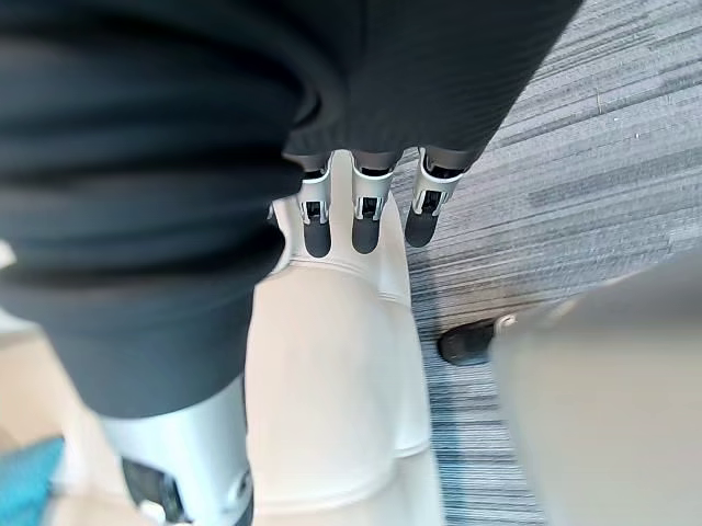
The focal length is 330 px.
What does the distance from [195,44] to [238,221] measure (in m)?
0.02

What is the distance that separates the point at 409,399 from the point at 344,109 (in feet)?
1.31

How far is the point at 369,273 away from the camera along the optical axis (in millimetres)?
364

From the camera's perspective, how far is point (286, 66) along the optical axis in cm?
4.8

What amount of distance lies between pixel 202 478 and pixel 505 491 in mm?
602

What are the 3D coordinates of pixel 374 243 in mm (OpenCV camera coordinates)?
(18, -18, 187)

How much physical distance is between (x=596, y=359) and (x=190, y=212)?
0.20 meters

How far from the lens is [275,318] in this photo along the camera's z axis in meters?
0.28

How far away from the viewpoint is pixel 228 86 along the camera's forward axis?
0.140 ft

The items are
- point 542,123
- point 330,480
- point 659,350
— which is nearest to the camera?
point 659,350

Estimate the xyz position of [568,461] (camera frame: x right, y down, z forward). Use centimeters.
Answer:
(11.6, 9.5, 17.0)

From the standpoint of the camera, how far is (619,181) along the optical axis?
0.51 m

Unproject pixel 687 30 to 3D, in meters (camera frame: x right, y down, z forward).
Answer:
(0.536, -0.385, 0.493)

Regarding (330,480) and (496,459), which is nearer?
(330,480)

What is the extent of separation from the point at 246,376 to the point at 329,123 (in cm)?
24.8

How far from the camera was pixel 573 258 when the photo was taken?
51.5 cm

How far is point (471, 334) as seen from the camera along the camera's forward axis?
53.7cm

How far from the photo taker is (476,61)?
2.23 inches

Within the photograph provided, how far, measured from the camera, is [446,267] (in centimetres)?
59.4

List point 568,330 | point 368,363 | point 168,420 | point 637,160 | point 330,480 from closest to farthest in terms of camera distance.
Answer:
point 168,420, point 568,330, point 330,480, point 368,363, point 637,160

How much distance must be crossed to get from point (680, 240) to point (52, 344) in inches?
26.26

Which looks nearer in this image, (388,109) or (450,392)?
(388,109)

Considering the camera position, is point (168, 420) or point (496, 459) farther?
point (496, 459)
